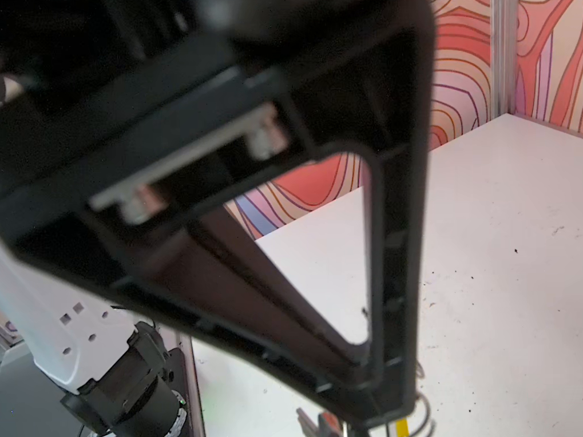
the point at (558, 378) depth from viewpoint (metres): 0.334
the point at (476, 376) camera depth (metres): 0.365
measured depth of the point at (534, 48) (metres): 0.686
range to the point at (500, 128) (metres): 0.722
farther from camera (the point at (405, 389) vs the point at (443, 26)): point at (443, 26)
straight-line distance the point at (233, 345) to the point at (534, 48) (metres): 0.841
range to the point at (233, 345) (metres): 0.075
